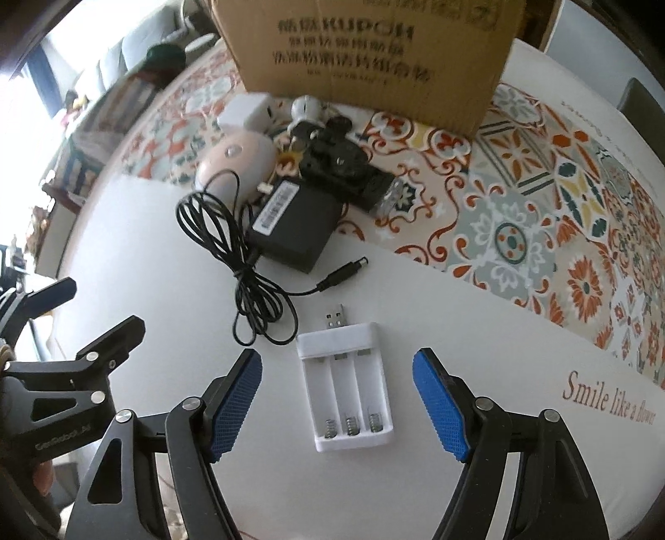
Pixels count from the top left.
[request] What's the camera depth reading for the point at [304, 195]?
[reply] 5.7 inches.
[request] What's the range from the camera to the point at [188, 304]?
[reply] 6.7 inches.
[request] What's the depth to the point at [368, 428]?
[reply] 5.3 inches.
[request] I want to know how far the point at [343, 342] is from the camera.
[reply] 5.5 inches.
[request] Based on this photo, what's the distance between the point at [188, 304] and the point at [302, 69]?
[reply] 8.5 inches.
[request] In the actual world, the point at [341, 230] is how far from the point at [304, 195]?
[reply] 1.4 inches.
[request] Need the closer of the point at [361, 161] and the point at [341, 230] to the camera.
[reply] The point at [361, 161].
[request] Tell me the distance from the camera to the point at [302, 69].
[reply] 6.3 inches.
